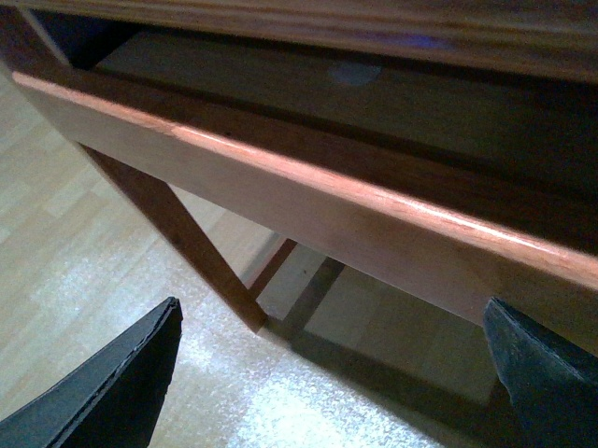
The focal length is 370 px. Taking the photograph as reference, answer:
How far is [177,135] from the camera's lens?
141 millimetres

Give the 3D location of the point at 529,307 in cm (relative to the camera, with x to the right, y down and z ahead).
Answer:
(6.0, 2.1, 9.6)

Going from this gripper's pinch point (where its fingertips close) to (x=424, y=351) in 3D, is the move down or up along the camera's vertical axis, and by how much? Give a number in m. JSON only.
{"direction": "down", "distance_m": 0.216}

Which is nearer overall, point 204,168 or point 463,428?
point 204,168

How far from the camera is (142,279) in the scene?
3.312ft

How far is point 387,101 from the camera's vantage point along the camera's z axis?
0.497ft

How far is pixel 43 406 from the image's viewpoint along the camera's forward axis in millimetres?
63

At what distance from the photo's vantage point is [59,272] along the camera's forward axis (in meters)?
1.11

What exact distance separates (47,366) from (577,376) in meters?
1.14

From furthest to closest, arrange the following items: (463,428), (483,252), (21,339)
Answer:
(21,339)
(463,428)
(483,252)

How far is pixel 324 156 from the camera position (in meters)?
0.11

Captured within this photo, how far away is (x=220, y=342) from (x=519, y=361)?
81.8 centimetres

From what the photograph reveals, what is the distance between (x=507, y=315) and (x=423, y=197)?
0.119 feet

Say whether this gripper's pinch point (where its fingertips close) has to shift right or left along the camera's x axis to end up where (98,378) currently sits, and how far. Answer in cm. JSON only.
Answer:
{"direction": "left", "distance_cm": 4.5}

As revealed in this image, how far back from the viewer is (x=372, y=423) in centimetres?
66.9

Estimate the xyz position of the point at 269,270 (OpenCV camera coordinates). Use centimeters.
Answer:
(-6.2, 8.7, 78.0)

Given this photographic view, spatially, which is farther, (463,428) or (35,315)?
(35,315)

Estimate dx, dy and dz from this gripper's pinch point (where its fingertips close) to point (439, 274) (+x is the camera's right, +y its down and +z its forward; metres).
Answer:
(0.033, -0.009, 0.008)

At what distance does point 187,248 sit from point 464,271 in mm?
510

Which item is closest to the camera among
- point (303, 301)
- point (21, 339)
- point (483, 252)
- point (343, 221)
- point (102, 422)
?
point (102, 422)

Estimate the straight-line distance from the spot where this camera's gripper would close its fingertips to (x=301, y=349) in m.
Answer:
0.72

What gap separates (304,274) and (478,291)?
0.78m

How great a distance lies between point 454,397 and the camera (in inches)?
25.97

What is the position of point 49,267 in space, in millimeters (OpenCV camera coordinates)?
(-763, 119, 1129)

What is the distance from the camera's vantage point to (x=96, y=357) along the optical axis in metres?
0.07

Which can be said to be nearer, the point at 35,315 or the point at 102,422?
the point at 102,422

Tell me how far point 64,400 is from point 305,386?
2.400 feet
